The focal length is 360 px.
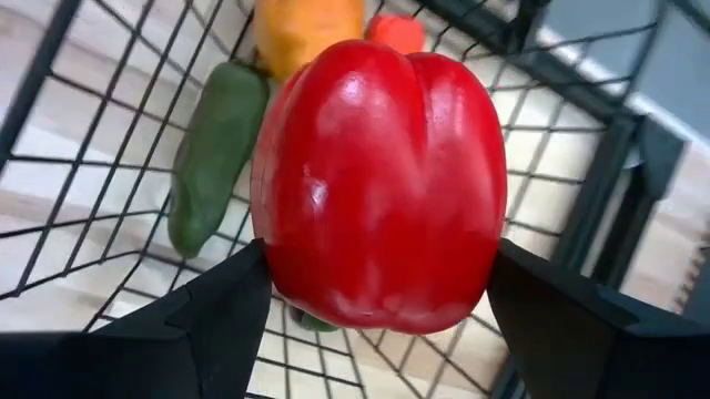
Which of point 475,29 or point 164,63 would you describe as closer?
point 164,63

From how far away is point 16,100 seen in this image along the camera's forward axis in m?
0.210

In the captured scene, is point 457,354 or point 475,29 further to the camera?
point 457,354

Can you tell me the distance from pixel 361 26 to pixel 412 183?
0.523ft

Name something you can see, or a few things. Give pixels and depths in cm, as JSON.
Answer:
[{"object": "green pepper", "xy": [211, 155], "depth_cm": 21.3}, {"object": "red bell pepper", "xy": [381, 190], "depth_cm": 8.4}]

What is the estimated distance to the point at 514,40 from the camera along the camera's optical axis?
27.4 centimetres

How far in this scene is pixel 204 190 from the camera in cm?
21.5

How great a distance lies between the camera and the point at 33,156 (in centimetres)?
20.7

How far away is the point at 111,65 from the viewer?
0.222 m

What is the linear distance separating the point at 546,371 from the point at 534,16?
0.874ft

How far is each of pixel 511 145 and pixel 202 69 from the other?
25.1cm

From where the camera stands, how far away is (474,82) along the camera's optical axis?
0.314 feet

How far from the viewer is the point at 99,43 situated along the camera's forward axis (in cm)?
21.8

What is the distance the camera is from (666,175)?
346 millimetres

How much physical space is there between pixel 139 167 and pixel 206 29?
0.100 meters

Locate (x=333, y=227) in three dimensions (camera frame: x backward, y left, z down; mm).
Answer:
(-84, 5, 7)

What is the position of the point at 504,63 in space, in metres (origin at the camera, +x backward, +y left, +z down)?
(-0.292, -0.123, -0.109)

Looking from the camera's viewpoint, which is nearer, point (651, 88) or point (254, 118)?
point (254, 118)
